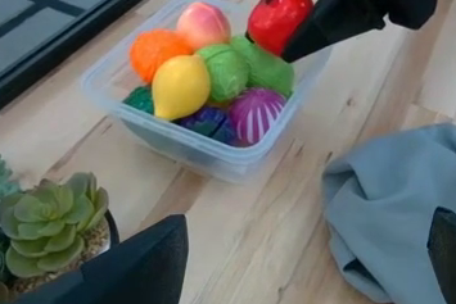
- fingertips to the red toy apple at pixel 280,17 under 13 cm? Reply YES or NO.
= NO
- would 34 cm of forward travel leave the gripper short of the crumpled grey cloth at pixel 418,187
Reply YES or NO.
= NO
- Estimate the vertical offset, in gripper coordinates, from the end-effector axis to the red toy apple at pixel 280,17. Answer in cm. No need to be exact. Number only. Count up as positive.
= 5
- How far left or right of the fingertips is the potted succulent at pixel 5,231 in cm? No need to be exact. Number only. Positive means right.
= -16
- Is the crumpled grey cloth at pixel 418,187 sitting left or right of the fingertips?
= right
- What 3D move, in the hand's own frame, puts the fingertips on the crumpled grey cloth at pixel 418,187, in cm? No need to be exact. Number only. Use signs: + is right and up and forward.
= (10, -7, 18)
